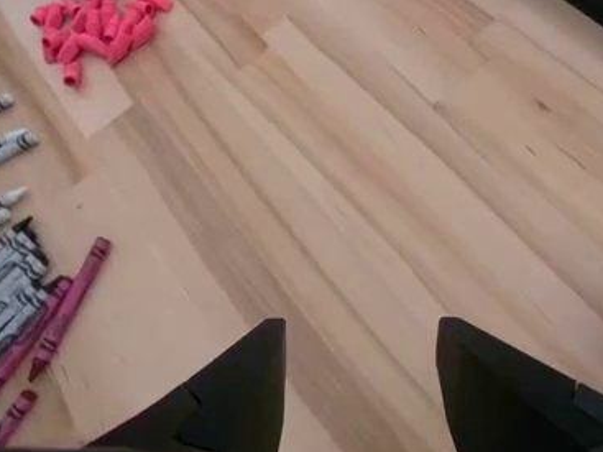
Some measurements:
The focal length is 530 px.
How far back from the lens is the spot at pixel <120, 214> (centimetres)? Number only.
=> 34.2
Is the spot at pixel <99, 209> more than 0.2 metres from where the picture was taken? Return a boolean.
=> true
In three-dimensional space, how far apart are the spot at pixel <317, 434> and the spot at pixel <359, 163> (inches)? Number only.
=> 6.1
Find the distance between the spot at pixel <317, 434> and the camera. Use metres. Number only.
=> 0.265
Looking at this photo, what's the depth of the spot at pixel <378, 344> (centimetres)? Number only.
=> 27.6
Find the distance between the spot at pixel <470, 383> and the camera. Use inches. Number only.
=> 3.5
